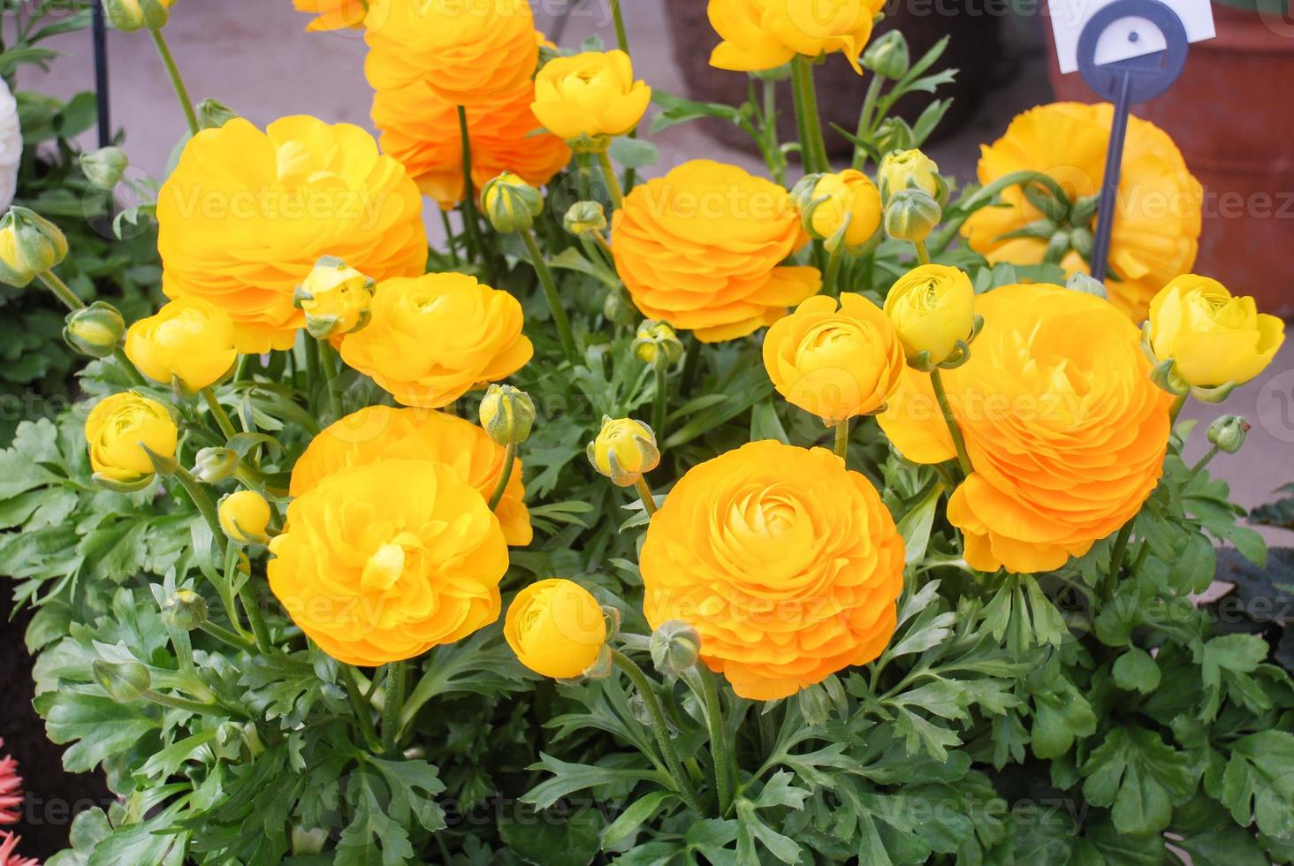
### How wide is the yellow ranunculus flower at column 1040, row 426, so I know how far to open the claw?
83 mm

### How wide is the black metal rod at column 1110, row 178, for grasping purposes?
6 mm

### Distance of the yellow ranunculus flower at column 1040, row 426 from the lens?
542 mm

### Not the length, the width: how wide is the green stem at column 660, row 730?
5 mm

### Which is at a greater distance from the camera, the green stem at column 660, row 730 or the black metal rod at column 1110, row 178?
the black metal rod

